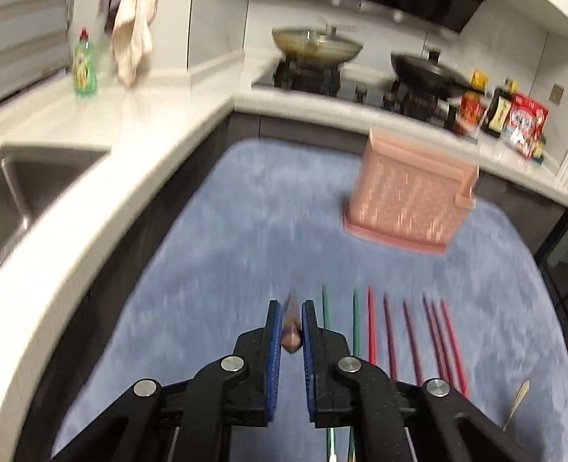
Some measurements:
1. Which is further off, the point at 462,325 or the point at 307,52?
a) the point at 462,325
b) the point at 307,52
b
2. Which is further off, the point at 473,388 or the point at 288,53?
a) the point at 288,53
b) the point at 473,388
a
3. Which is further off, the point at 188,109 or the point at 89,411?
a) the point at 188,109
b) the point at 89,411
a
